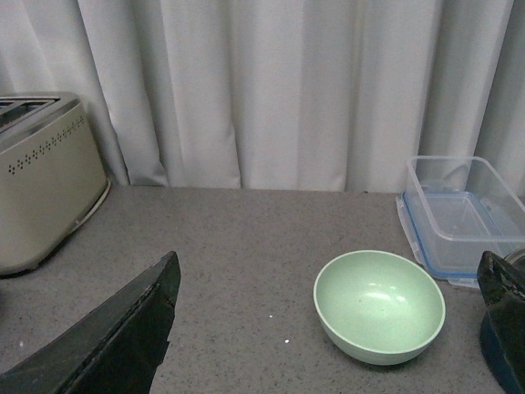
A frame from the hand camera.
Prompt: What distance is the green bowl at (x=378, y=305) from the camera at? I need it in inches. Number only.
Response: 16.9

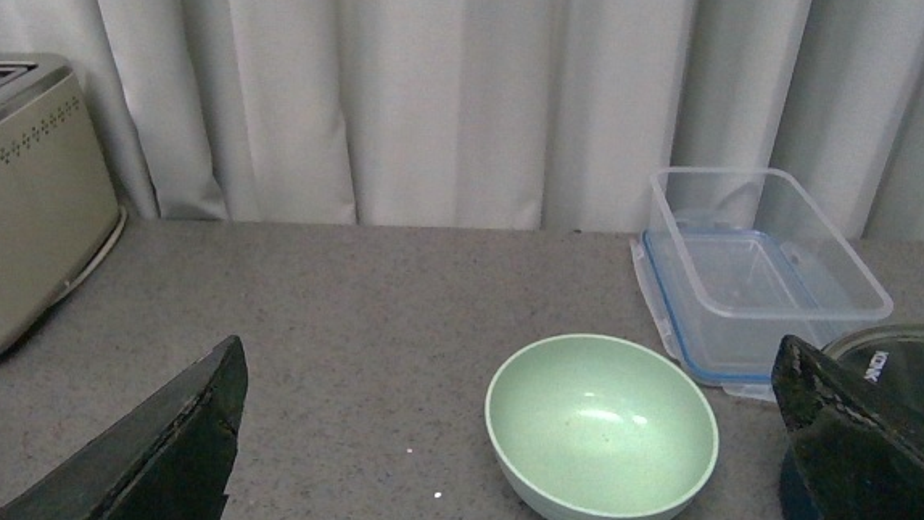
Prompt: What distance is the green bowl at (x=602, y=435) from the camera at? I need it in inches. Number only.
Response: 16.8

